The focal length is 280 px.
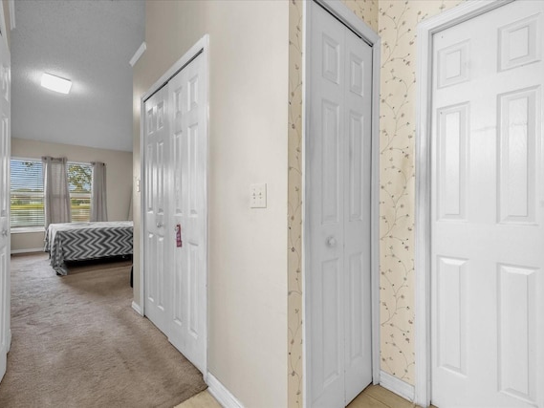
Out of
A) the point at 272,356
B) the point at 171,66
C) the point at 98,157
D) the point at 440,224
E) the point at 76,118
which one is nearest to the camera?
the point at 272,356

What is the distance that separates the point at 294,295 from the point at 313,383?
1.45ft

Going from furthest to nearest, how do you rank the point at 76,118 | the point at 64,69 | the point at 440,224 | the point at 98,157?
the point at 98,157 > the point at 76,118 > the point at 64,69 > the point at 440,224

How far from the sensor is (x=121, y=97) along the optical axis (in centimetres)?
475

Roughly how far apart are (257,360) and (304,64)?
1.37 meters

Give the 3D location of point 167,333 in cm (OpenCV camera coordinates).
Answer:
(-83, 103, 221)

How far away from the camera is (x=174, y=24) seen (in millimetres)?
2031

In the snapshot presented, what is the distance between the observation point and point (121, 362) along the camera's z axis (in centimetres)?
189

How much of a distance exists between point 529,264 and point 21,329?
3.53 metres

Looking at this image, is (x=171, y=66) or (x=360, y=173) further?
(x=171, y=66)

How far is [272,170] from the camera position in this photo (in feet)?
4.09

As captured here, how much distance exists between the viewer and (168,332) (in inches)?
86.4

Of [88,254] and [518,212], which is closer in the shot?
[518,212]

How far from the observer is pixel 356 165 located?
156cm

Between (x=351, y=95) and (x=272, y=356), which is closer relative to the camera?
(x=272, y=356)

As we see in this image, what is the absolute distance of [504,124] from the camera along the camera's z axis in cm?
132

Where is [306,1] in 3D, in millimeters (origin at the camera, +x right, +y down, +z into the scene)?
(150, -884, 1219)

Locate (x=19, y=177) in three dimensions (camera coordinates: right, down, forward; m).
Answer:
(-5.43, -0.58, 5.99)

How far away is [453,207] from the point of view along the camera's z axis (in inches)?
57.9

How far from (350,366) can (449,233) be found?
2.92ft

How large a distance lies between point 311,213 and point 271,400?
858 millimetres

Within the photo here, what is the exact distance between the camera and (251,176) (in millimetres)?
1350

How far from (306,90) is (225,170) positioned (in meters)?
0.60
